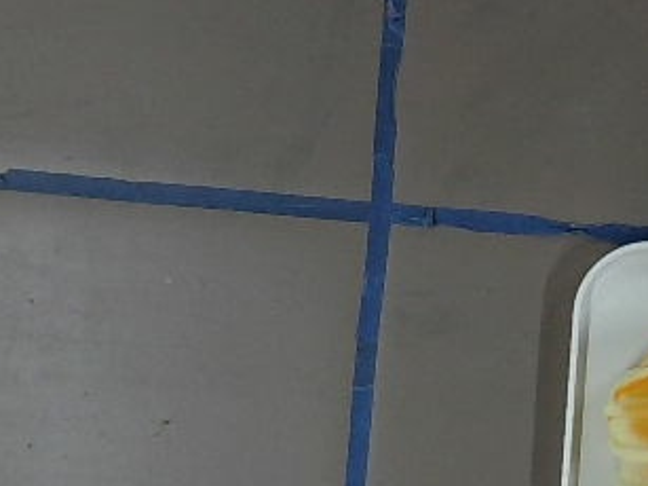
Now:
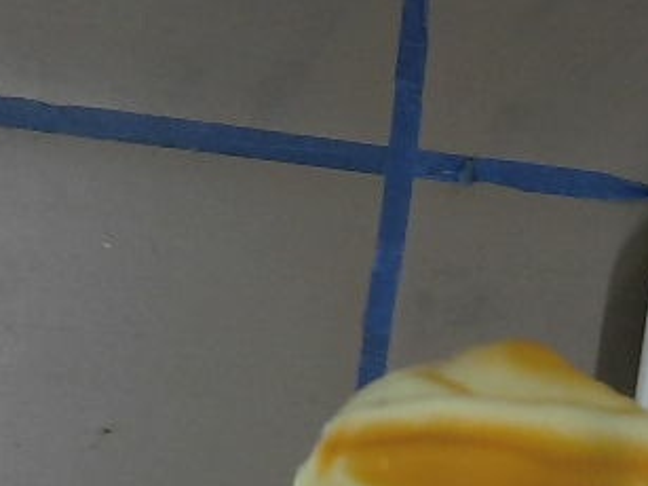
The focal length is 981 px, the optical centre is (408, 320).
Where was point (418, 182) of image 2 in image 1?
[394, 227]
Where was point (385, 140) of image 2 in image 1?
[368, 197]
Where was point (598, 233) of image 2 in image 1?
[532, 261]
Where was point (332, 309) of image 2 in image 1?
[334, 324]
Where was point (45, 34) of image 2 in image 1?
[126, 132]
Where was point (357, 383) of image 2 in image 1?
[353, 381]
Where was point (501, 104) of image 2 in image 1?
[452, 168]
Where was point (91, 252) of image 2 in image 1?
[157, 286]
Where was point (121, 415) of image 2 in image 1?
[179, 409]
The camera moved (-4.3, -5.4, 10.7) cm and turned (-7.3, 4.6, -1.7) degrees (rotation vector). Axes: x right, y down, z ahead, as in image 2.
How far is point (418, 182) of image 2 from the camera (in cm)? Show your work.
Match in image 1: (394, 227)
Lens distortion: small
Without the rotation = (394, 227) rotated by (7.3, -4.6, 1.7) degrees = (318, 96)
Parallax in x = 318 - 418 = -100 px
Pixels from centre = 318 - 408 = -90 px
Depth = (focal length * move right - pixels from centre * move ahead) / parallax = (981 * (-4.3) - (-90) * 10.7) / (-100) = (-4218.3 - (-963)) / (-100) = -3255.3 / (-100) = 32.6 cm
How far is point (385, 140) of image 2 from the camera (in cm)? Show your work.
Match in image 1: (368, 197)
Lens distortion: small
Without the rotation = (368, 197) rotated by (7.3, -4.6, 1.7) degrees = (292, 64)
Parallax in x = 292 - 385 = -93 px
Pixels from centre = 292 - 408 = -116 px
Depth = (focal length * move right - pixels from centre * move ahead) / parallax = (981 * (-4.3) - (-116) * 10.7) / (-93) = (-4218.3 - (-1241.2)) / (-93) = -2977.1 / (-93) = 32.0 cm
